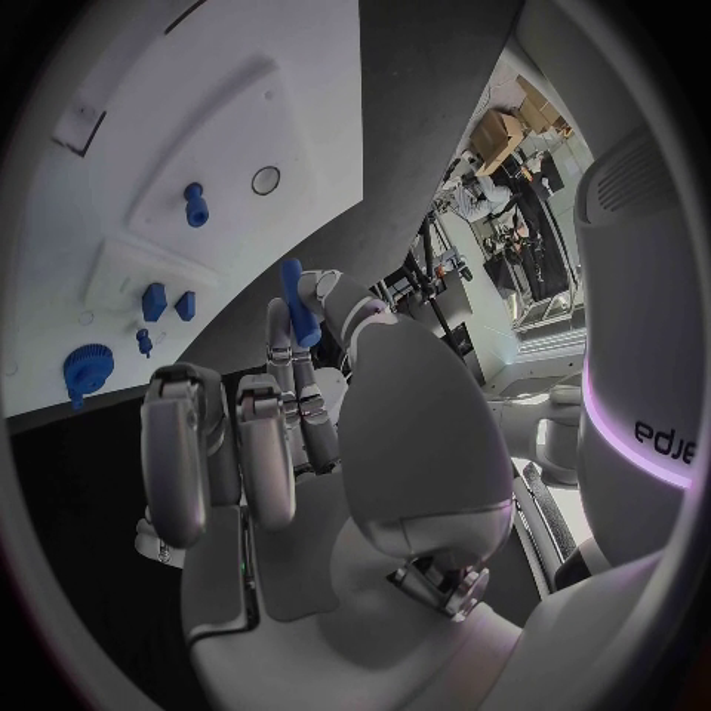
1. Does the camera see the spot at <440, 169> from a shorter distance than the spot at <498, 362>? Return JSON.
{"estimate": true}
2. Is the spot at <230, 350> or the spot at <202, 350> the nearer one? Return JSON.
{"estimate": "spot at <202, 350>"}
3. Which is the closer of the two, the spot at <276, 168> or the spot at <233, 308>? Return JSON.
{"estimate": "spot at <276, 168>"}
4. Does the spot at <249, 311> lie beyond 570 mm of the camera? Return JSON.
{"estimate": false}
5. How far apart, point to point, are the spot at <202, 350> and the spot at <440, 169>, in mm? Return JSON.
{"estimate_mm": 438}
